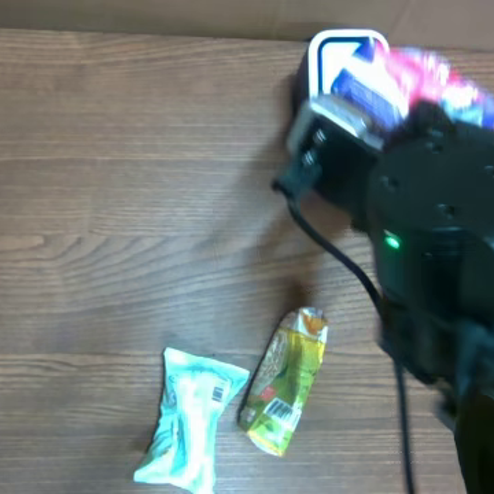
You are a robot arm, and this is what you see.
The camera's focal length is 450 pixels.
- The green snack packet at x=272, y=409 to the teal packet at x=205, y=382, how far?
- Somewhere around 6.9 cm.
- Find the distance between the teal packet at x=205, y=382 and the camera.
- Looks like 43.2 cm.
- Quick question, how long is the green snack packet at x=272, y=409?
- Best guess, 13.7 cm.
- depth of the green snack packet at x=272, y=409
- 40.7 cm, roughly.
